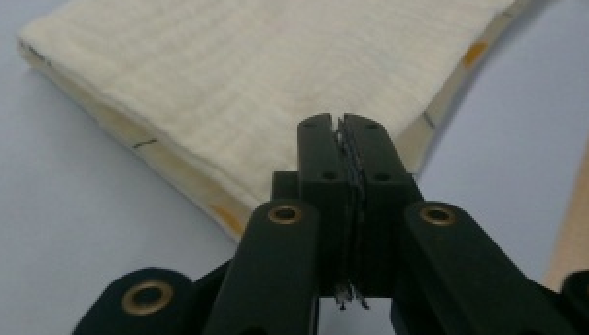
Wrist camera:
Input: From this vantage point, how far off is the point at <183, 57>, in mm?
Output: 166
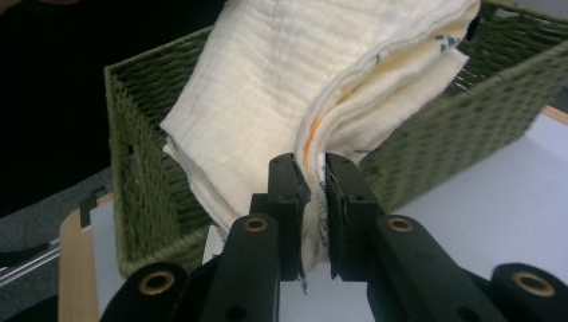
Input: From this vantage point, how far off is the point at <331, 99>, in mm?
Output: 114
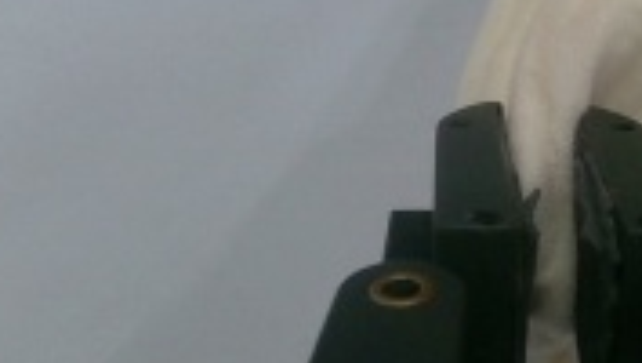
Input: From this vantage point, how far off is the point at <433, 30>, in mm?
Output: 188
